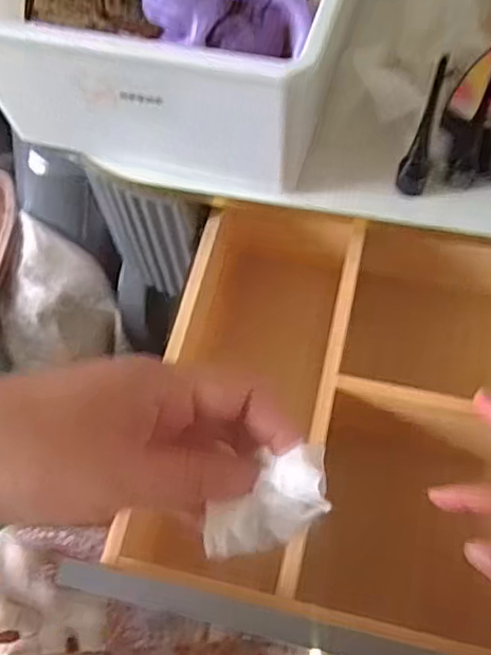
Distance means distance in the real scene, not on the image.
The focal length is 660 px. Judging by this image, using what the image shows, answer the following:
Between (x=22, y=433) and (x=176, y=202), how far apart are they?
0.258 metres

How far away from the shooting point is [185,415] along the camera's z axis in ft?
0.799

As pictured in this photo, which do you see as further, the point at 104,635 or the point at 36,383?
the point at 104,635

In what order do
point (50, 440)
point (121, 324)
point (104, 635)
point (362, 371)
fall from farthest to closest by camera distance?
point (121, 324), point (362, 371), point (104, 635), point (50, 440)

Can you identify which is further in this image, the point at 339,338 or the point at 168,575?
the point at 339,338

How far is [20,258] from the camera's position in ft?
1.934

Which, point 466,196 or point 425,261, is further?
point 425,261

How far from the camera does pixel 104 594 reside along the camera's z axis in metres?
0.475

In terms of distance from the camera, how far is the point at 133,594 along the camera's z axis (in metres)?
0.484

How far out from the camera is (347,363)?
19.40 inches

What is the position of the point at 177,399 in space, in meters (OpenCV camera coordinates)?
(-0.025, 0.026, 0.241)

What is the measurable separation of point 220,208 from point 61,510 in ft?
0.921

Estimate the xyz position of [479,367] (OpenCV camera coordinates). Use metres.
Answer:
(0.173, 0.030, 0.490)

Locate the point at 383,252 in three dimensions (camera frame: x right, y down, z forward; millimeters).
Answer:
(99, -54, 478)

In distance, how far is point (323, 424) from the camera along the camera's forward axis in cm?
37.6

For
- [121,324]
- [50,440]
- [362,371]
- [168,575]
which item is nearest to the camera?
[50,440]

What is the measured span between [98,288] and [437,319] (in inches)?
11.57

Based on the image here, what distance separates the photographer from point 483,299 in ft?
1.583

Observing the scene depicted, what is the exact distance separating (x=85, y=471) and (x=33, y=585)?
0.963 ft

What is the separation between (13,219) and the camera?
60.3cm

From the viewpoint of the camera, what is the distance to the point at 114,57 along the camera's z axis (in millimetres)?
339

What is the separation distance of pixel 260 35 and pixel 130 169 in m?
0.118

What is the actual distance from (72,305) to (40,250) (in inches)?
2.23
